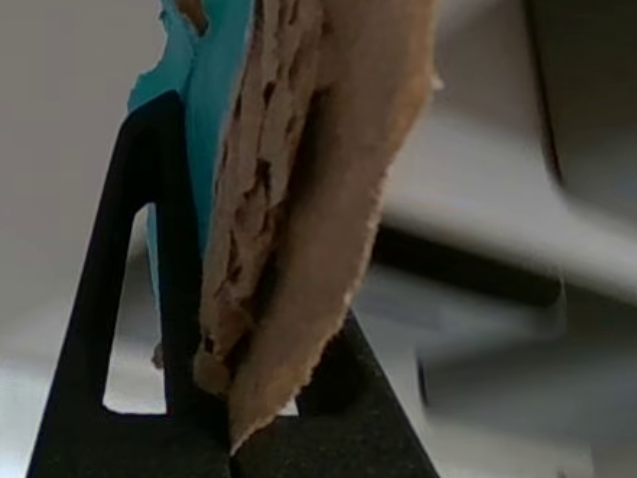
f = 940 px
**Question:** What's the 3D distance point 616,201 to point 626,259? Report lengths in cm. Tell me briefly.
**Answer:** Looks like 3.8 cm.

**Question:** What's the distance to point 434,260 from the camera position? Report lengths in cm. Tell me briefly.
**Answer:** Maybe 70.4 cm.

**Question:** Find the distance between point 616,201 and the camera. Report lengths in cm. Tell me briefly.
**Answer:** It's 61.2 cm away.

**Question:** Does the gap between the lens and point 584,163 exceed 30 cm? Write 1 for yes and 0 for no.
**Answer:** 1

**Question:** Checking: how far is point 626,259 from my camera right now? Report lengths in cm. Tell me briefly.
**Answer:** 62.6 cm or so.

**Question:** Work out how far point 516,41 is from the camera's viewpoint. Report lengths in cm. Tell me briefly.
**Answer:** Close to 65.7 cm.

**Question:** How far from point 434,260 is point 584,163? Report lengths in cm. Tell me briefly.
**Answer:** I'd say 13.3 cm.

